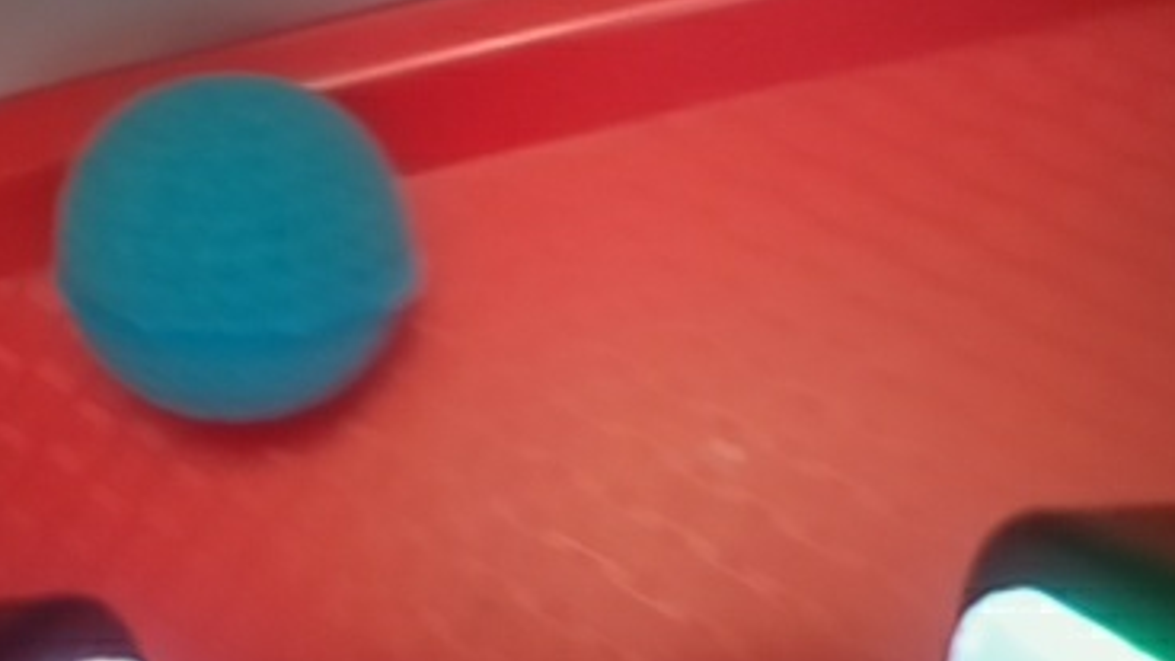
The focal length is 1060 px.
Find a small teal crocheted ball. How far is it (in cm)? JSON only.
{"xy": [237, 266], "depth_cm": 12.6}
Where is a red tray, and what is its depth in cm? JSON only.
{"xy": [828, 266], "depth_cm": 15.4}
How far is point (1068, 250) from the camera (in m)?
0.154
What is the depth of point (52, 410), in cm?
14.6
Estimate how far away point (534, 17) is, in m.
0.152
